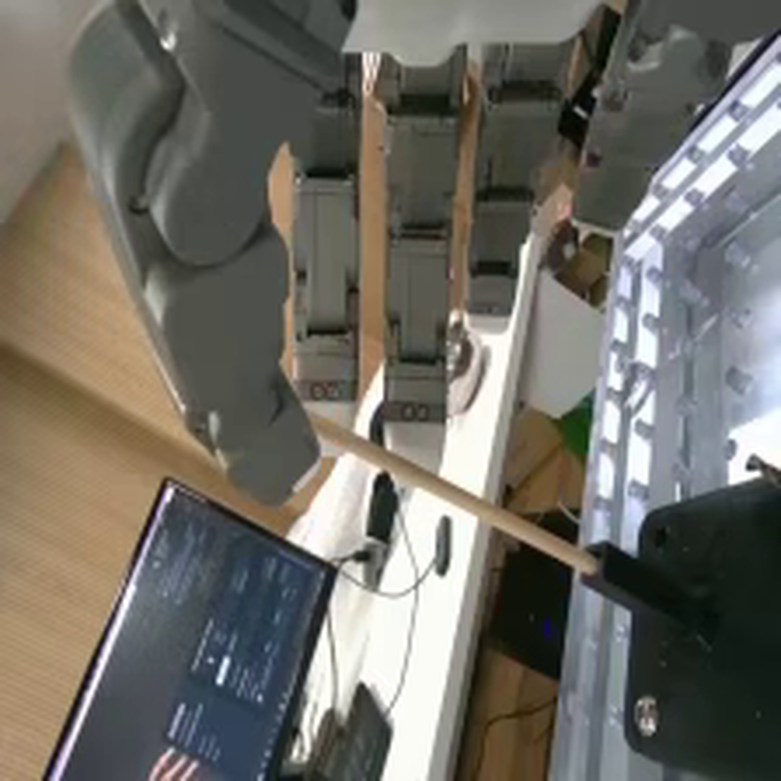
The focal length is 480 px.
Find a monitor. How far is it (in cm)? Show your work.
Location: (193, 646)
Opposite edges: (106, 629), (296, 707)
Size in the image = √((296 − 106)² + (707 − 629)²) = 205 px
Actual size ≈ 32.4 cm
Depth = focal length × actual size ÷ size in the image = 480 × 32.4 ÷ 205 = 75.9 cm
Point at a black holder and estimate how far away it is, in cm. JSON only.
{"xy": [699, 611], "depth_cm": 16.0}
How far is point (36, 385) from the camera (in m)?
2.354
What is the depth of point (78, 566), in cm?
227.6
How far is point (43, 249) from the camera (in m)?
2.474
